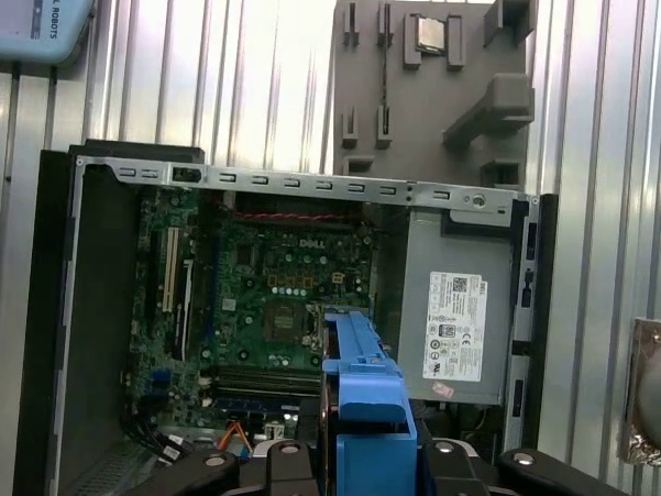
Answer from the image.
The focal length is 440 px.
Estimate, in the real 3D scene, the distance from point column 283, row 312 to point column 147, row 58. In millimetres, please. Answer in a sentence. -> distance from point column 283, row 312 to point column 147, row 58 is roughly 314 mm
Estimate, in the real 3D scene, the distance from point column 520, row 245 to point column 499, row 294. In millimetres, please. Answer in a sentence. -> distance from point column 520, row 245 to point column 499, row 294 is roughly 38 mm
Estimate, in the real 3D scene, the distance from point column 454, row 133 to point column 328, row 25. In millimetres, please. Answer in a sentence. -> distance from point column 454, row 133 to point column 328, row 25 is roughly 186 mm
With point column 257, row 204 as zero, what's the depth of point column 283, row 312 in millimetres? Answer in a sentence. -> Seen from the camera, point column 283, row 312 lies further off than point column 257, row 204 by about 142 mm.
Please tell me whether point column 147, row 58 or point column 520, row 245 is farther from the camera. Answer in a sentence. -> Measured from the camera, the farther of point column 147, row 58 and point column 520, row 245 is point column 147, row 58.
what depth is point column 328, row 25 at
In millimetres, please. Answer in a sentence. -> The depth of point column 328, row 25 is 479 mm.
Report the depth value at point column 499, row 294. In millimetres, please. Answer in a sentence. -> As far as I can tell, point column 499, row 294 is 316 mm from the camera.
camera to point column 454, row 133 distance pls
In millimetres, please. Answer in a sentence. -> Point column 454, row 133 lies at roughly 440 mm from the camera.
